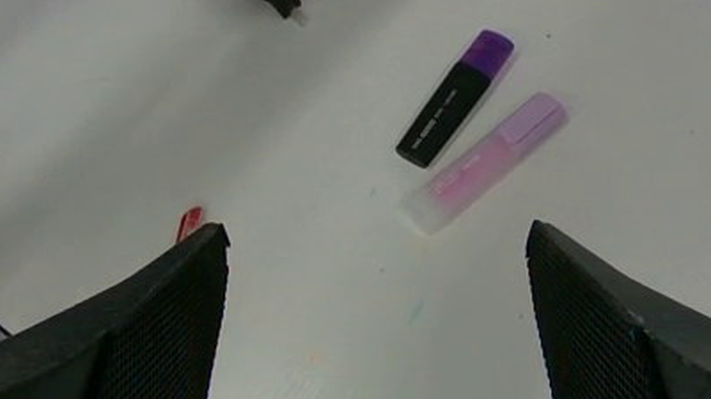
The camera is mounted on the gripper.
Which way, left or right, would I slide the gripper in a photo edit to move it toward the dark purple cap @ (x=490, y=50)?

right

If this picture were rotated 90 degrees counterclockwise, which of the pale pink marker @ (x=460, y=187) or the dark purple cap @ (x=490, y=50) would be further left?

the dark purple cap

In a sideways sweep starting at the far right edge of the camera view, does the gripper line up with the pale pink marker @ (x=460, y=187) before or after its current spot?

before

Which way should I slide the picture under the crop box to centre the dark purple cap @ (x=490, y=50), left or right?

left

